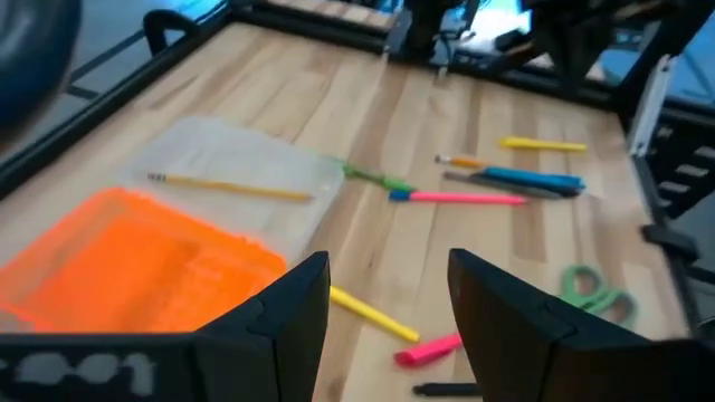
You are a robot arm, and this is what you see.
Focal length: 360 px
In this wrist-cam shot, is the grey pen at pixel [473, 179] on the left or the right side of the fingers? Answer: right
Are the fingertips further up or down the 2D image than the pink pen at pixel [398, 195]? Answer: down
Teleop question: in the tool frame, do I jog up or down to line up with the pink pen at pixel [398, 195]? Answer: down
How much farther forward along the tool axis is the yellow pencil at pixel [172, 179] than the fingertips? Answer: 30.2 cm
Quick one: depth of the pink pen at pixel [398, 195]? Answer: 43.6 cm
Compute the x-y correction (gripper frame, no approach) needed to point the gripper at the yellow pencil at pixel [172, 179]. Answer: left by 22.7 cm, down by 5.8 cm
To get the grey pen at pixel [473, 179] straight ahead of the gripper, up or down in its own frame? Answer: down
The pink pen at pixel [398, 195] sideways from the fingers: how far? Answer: right by 3.4 cm
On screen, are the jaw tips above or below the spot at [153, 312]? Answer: above
